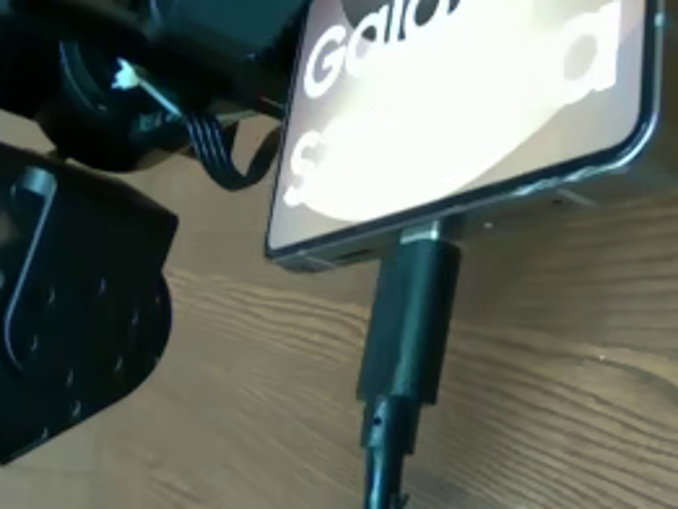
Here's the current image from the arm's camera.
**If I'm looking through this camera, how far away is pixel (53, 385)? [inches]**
9.5 in.

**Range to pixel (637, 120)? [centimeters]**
7.9 cm.

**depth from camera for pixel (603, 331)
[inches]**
12.5 in.

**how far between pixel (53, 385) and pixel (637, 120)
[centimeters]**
20.2 cm.

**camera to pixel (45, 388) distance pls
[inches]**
9.5 in.

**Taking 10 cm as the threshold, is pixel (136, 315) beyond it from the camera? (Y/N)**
Y.

